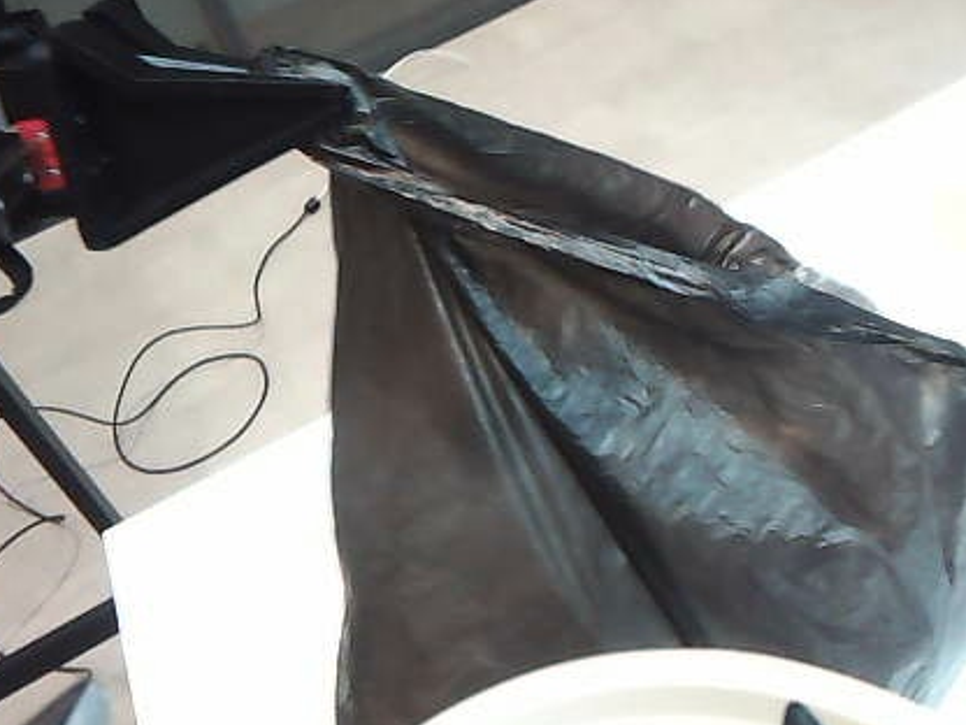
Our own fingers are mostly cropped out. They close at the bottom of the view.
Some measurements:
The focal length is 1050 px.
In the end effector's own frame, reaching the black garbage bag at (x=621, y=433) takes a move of 32mm right, 138mm down and 205mm forward.
